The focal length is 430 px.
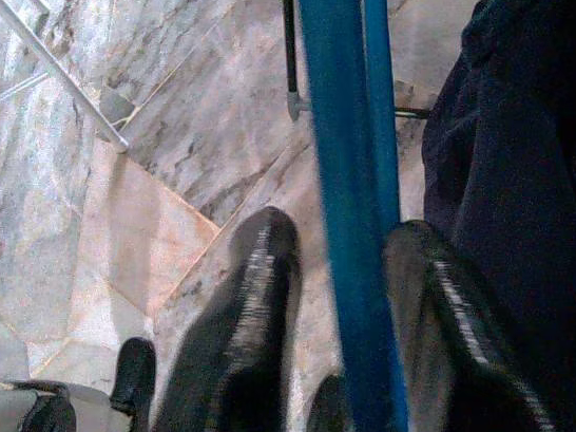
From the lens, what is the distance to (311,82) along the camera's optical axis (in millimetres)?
92

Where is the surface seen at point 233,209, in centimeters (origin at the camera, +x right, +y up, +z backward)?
(-9.6, 1.1, -77.1)

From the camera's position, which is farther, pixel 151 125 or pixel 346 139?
pixel 151 125

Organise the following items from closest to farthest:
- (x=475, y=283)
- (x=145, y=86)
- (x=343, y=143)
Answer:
(x=475, y=283)
(x=343, y=143)
(x=145, y=86)

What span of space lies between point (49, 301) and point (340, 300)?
2.696ft

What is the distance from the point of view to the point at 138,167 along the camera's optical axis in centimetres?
81.9

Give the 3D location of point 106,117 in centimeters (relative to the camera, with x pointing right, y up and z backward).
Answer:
(-35.8, 19.3, -85.7)

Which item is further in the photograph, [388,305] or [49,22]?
[49,22]

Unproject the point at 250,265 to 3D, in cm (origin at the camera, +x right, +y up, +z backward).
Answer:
(-0.7, -1.0, -8.6)

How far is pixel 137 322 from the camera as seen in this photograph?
2.445 feet

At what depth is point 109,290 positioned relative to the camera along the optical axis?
0.767 meters

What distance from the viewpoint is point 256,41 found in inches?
33.65

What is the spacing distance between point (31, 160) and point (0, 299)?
0.883 ft

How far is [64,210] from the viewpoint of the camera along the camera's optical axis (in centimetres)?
81.9

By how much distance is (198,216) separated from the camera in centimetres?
77.7

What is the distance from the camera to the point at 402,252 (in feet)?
0.320

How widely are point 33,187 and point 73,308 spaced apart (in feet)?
0.841

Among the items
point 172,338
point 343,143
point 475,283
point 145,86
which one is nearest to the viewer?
point 475,283

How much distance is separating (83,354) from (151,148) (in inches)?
15.17

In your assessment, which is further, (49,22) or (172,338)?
(49,22)

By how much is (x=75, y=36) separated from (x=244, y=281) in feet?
3.352

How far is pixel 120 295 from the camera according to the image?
0.762m

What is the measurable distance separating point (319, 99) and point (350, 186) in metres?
0.020
